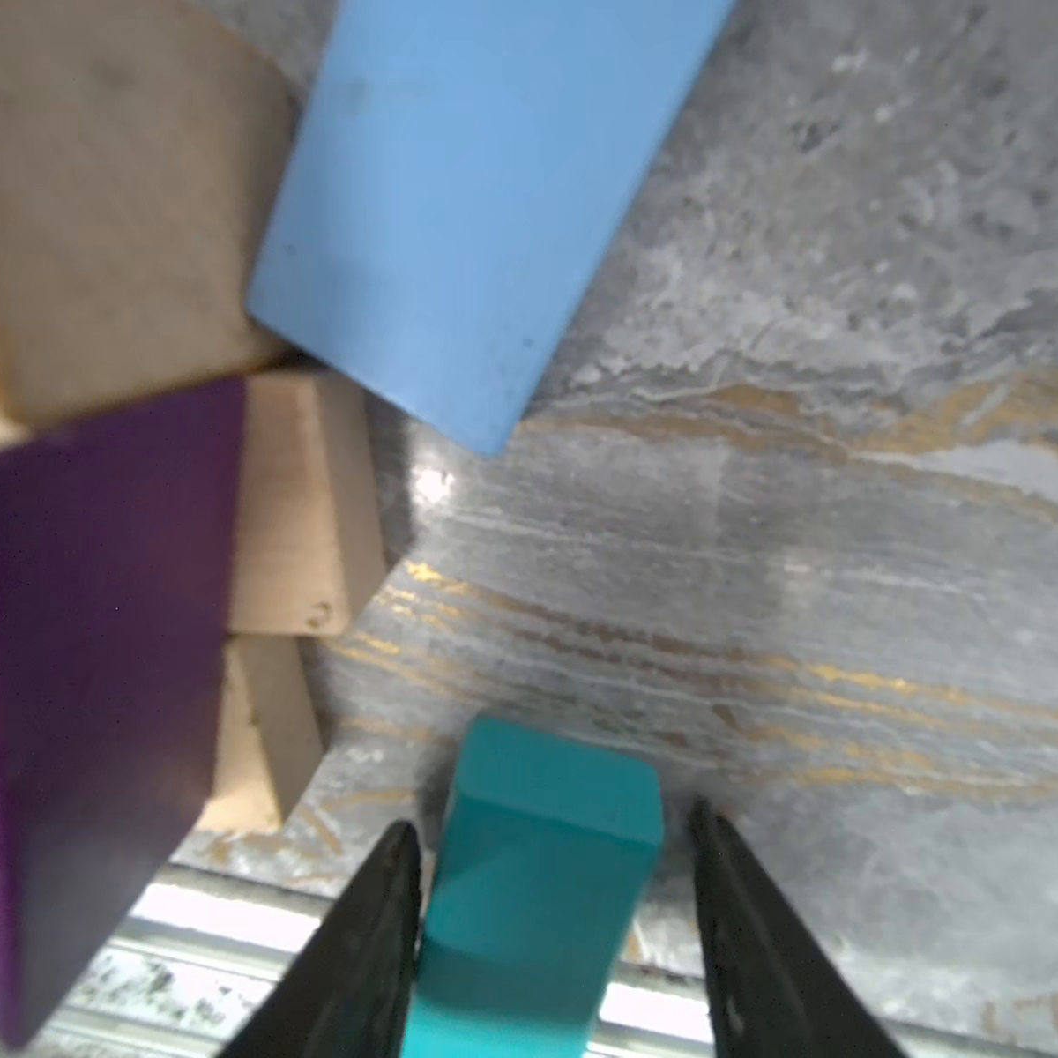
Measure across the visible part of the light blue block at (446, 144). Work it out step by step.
True size ≈ 3.0 cm
Endpoints: (318, 78), (614, 231)
Size in the image = √((614 - 318)² + (231 - 78)²) = 333 px
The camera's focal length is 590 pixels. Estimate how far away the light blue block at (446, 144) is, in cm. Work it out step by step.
Depth = focal length · true size / size in the image = 590 · 3.0 / 333 = 5.3 cm
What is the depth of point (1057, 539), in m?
0.074
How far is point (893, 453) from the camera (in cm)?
7.2
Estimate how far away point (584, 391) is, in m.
0.071
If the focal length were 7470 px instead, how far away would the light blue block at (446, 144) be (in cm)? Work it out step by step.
Depth = focal length · true size / size in the image = 7470 · 3.0 / 333 = 67.3 cm
